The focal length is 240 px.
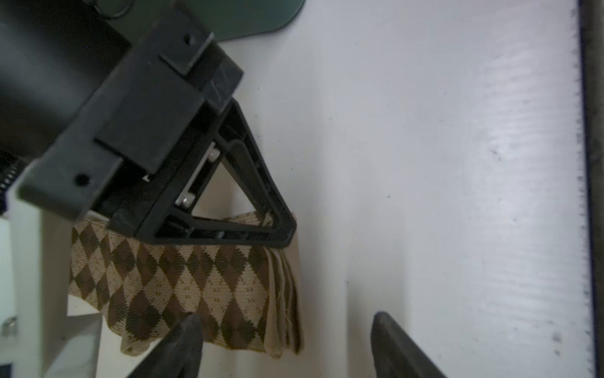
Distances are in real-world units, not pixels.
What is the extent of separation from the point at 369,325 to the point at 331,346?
0.027m

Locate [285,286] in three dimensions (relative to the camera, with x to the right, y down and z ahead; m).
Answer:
(-0.011, 0.057, 0.151)

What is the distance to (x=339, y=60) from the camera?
0.150 m

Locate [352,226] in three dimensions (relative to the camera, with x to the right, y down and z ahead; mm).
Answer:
(29, 21, 143)

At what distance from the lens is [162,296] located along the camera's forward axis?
0.185m

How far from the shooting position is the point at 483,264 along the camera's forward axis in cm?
12.0

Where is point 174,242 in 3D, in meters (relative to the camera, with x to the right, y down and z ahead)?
(-0.051, 0.020, 0.092)

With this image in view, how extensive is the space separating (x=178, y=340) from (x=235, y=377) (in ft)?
0.411

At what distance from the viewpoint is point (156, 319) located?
18.4 cm

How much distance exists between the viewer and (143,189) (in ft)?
0.258

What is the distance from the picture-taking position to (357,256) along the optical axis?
0.464 ft

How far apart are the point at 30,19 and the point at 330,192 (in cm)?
13.5

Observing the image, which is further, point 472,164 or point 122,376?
point 122,376

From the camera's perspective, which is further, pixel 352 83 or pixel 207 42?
pixel 352 83

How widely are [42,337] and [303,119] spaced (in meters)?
0.148

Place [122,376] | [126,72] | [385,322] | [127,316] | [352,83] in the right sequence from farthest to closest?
[122,376] > [127,316] > [352,83] > [385,322] > [126,72]

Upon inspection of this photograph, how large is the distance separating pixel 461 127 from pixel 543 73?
3.7 cm

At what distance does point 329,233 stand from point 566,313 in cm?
10.7

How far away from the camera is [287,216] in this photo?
14.0cm

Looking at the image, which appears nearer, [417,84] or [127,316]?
[417,84]

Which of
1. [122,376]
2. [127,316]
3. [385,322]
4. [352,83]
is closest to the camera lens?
[385,322]

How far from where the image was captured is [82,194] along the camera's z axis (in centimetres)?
5.3

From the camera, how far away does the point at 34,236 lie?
67 millimetres
